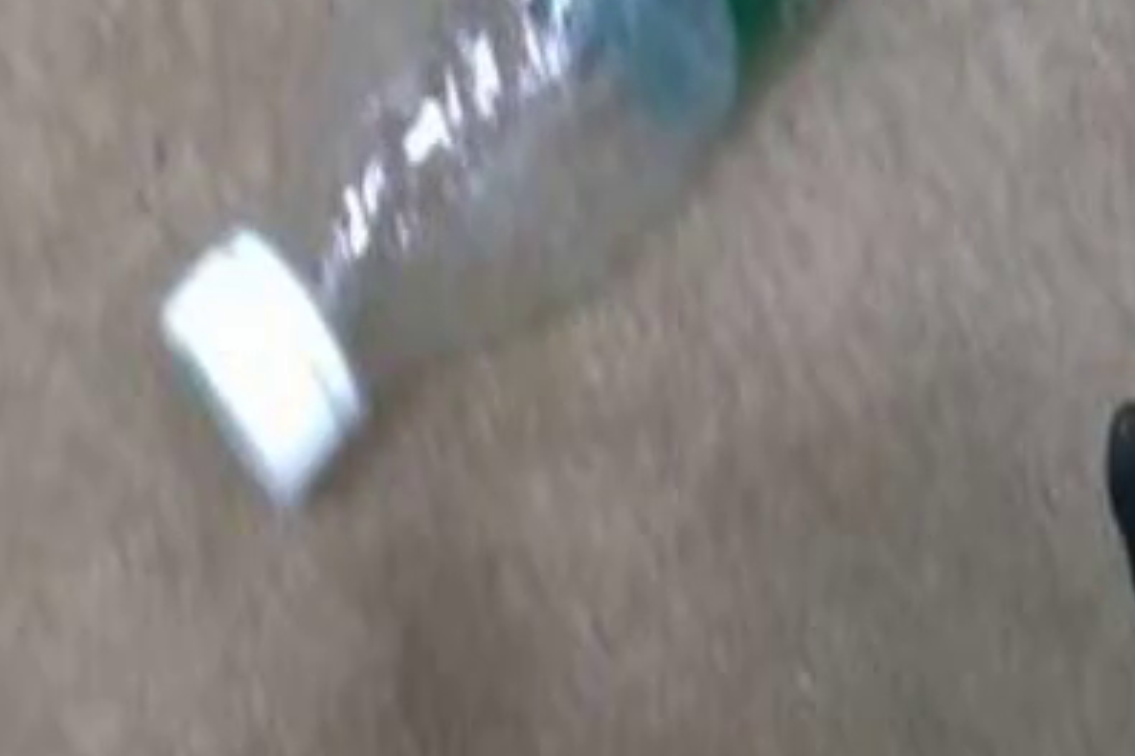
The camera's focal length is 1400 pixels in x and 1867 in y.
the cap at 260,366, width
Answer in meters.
About 0.021 meters across.
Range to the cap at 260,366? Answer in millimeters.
217 millimeters from the camera.
